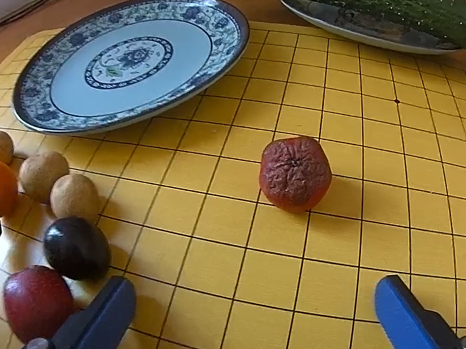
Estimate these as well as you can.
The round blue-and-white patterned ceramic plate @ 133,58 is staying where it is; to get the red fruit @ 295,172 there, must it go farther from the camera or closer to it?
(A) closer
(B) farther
(B)
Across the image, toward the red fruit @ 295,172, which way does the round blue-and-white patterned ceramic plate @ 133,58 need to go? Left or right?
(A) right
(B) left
(A)
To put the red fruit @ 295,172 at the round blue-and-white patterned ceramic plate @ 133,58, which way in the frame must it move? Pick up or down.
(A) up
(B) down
(A)
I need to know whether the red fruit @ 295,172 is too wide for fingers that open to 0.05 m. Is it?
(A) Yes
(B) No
(B)
